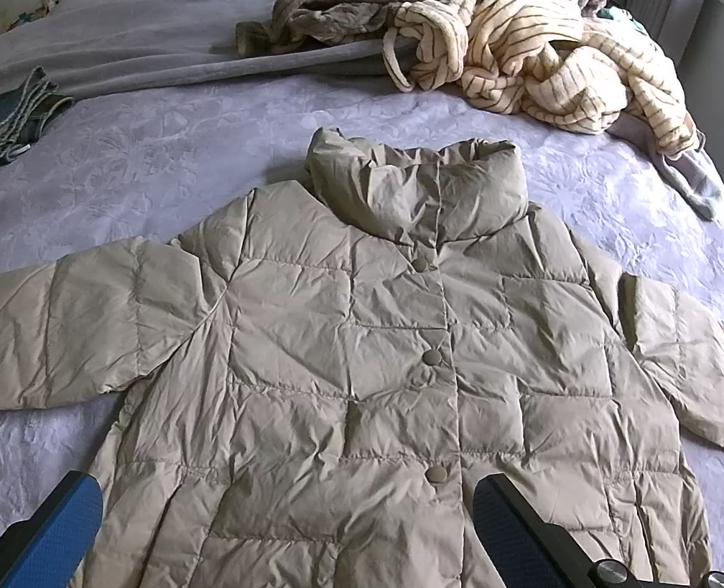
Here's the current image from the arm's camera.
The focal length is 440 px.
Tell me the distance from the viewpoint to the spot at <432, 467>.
29.3 centimetres
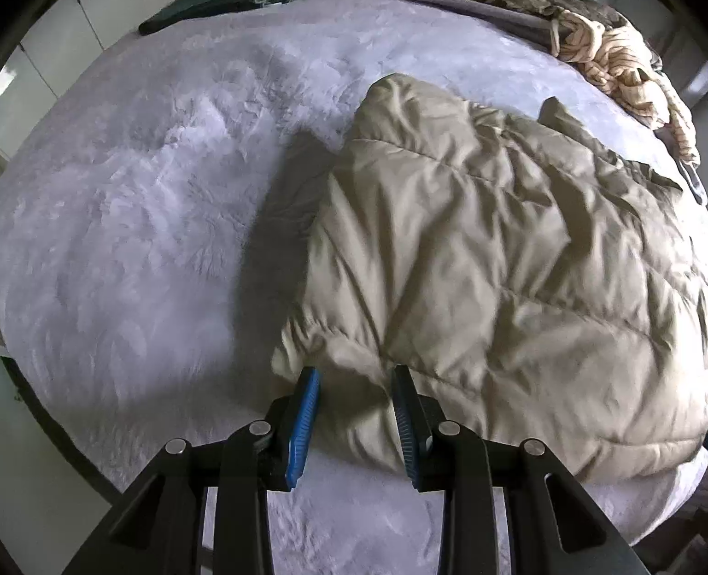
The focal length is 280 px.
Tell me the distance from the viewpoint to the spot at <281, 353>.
12.6 centimetres
